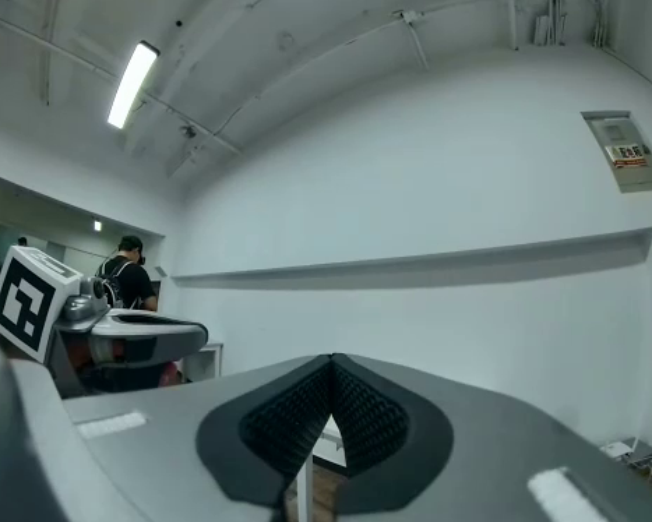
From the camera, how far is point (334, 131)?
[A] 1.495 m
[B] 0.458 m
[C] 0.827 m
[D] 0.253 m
A
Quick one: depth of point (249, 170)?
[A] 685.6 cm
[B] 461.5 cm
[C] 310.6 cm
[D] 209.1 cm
D
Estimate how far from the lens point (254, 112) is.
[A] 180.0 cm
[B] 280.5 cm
A
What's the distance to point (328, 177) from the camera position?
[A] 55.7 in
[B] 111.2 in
A
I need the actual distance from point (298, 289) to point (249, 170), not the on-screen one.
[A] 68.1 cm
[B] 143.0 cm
B
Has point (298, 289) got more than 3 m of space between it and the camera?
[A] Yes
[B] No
B
